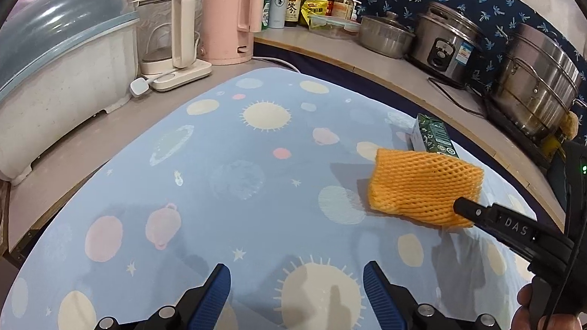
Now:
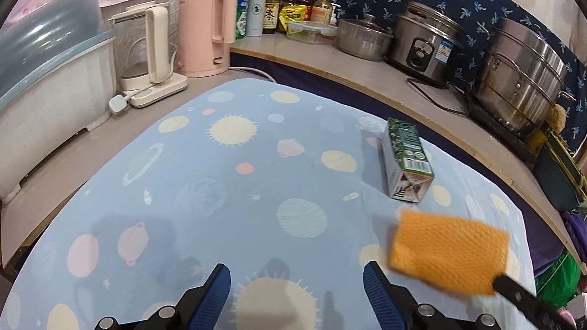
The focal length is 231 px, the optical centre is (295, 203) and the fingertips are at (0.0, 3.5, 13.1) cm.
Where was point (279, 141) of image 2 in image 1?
[314, 128]
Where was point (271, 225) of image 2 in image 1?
[311, 211]
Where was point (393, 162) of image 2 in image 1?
[426, 156]
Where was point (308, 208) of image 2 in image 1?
[347, 196]
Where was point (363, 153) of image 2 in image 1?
[394, 146]
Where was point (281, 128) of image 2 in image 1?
[313, 117]
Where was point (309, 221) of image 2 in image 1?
[349, 209]
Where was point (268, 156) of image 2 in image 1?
[304, 142]
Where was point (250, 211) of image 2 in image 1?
[288, 195]
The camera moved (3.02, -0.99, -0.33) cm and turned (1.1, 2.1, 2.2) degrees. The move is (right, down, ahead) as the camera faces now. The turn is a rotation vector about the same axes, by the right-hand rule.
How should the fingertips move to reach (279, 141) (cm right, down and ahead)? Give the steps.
Match in image 1: (314, 128)
Lens distortion: small
With the camera's turn undone = (314, 128) rotated by (-1.1, -2.1, -2.2) degrees = (303, 133)
Parallax in x = 303 - 279 = 24 px
Pixels from centre = 303 - 295 = 8 px
Depth = (focal length · move right - pixels from centre · move ahead) / parallax = (231 · 3.02 - 8 · (-0.33)) / 24 = (697.62 - (-2.64)) / 24 = 700.26 / 24 = 29.2 cm
Right of the camera ≈ -2.1 cm
Down from the camera ≈ -8.1 cm
From the fingertips = (right, down, depth) - fingertips = (-2.1, -8.1, 29.2) - (0.0, 3.5, 13.1) = (-2.1, -11.6, 16.1) cm
Would the fingertips close on that exact spot? no
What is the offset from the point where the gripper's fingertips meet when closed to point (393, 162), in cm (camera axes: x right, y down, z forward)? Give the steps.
Match in image 1: (426, 156)
Lens distortion: too large to triangulate
Estimated depth ≈ 25.4 cm
Right of the camera ≈ 11.7 cm
Down from the camera ≈ -4.9 cm
From the fingertips = (right, down, depth) - fingertips = (11.7, -4.9, 25.4) - (0.0, 3.5, 13.1) = (11.7, -8.4, 12.3) cm
Would the fingertips close on that exact spot? no
